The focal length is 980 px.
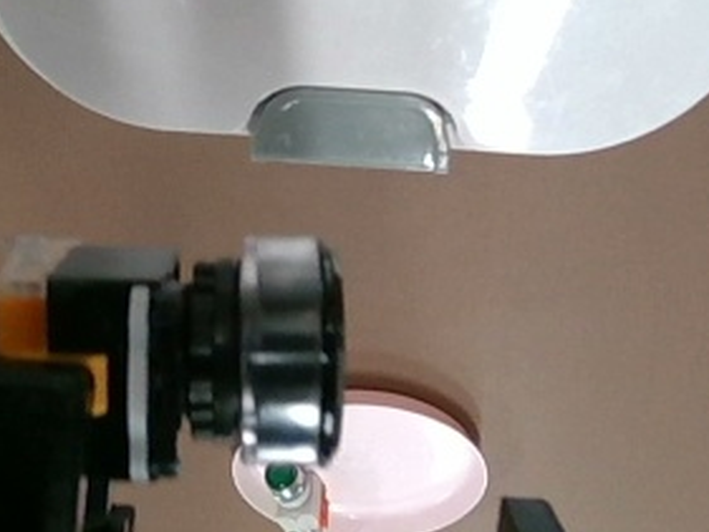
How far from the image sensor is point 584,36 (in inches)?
11.40

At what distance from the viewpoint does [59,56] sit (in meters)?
0.293

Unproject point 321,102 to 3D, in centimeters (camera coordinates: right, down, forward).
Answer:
(-1.1, -5.2, 30.4)

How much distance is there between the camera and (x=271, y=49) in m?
0.291

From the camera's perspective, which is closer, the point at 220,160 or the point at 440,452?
the point at 220,160

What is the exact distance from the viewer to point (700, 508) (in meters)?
0.779

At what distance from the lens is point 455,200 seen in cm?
54.4

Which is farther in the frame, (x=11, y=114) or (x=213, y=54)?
(x=11, y=114)

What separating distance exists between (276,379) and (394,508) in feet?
2.093

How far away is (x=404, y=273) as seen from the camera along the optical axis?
58.8cm

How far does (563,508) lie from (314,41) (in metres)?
0.580

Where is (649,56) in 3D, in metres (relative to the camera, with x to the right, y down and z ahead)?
(0.088, -0.063, 0.295)

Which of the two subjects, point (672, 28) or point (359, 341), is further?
point (359, 341)

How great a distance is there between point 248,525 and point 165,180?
15.25 inches

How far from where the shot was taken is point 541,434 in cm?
71.0

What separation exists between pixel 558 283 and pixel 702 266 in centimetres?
8.1

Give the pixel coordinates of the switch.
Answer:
[281,477]

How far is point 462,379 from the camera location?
0.663 metres
